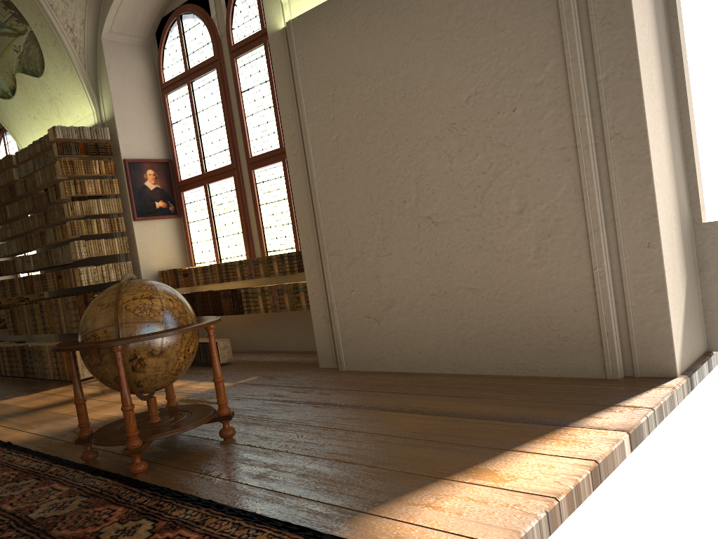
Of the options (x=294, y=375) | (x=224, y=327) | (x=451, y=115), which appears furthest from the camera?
(x=224, y=327)

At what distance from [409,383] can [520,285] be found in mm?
1430

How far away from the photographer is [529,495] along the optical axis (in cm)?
316

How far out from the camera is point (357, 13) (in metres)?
6.31

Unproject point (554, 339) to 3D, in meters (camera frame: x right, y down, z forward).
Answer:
(1.70, 0.50, 5.39)

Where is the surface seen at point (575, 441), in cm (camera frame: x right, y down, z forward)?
(133, 98, 382)

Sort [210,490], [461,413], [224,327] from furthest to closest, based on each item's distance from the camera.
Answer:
[224,327], [461,413], [210,490]

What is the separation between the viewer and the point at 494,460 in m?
3.73

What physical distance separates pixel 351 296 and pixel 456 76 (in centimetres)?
257

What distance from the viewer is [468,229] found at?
5805mm

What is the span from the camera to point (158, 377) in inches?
185

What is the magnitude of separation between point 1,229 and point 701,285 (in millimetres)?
11258

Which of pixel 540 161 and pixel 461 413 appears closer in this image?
pixel 461 413

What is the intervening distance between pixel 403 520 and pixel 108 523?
1.73 meters

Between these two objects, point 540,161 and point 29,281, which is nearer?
point 540,161

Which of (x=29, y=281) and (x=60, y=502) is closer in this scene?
(x=60, y=502)

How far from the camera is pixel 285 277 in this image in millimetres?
9123

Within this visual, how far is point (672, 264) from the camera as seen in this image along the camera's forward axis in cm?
495

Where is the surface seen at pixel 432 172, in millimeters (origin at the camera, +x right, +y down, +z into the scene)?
(711, -1046, 5977)

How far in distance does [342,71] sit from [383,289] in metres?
2.33

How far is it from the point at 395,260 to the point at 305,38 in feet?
8.72

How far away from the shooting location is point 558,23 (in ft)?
16.4

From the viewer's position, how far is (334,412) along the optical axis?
17.6ft
